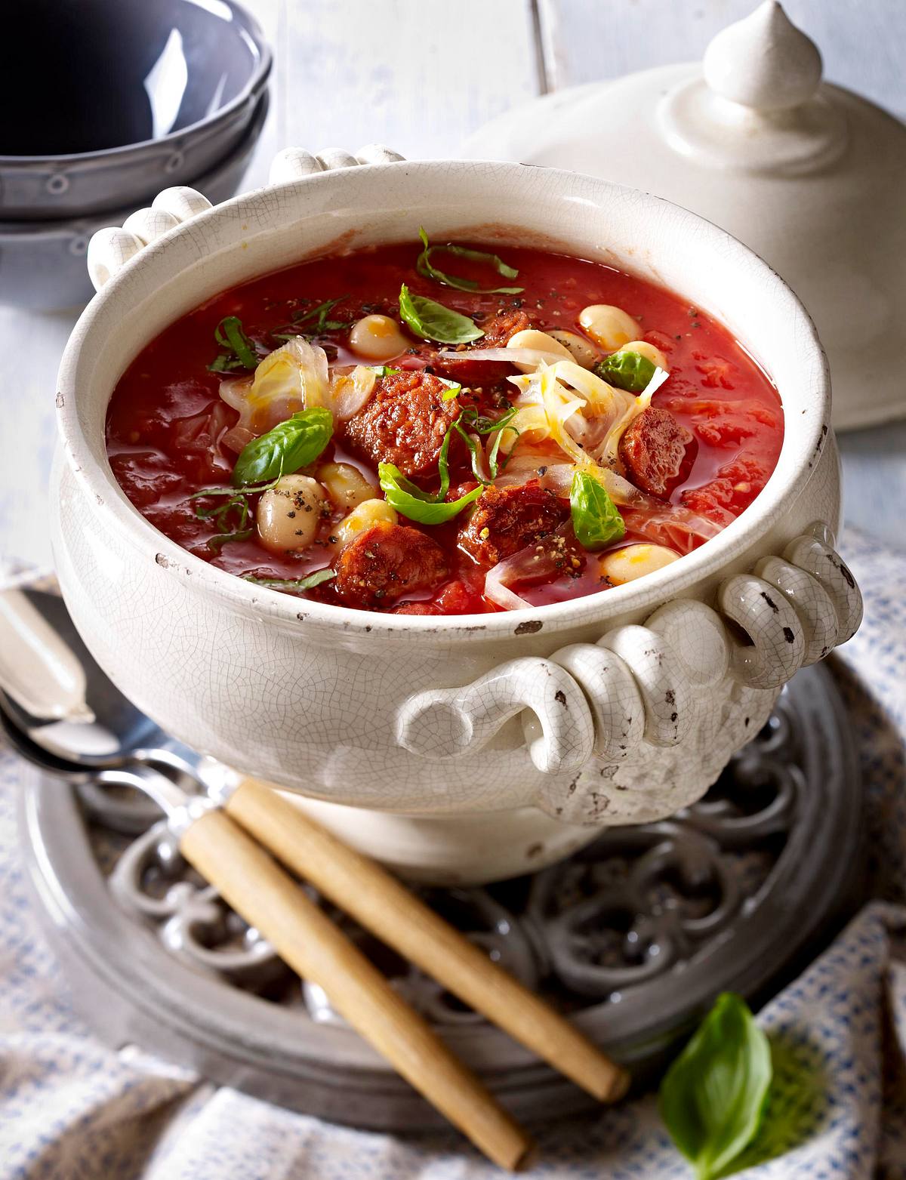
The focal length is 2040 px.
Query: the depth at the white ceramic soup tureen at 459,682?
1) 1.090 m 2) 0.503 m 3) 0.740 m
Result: 2
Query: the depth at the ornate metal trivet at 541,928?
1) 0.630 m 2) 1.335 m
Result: 1
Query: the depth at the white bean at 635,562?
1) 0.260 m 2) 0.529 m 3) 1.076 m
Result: 2
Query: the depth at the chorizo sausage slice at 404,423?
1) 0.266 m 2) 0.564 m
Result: 2
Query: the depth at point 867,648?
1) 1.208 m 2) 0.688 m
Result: 2
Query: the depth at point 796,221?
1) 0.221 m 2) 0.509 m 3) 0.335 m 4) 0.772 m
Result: 4
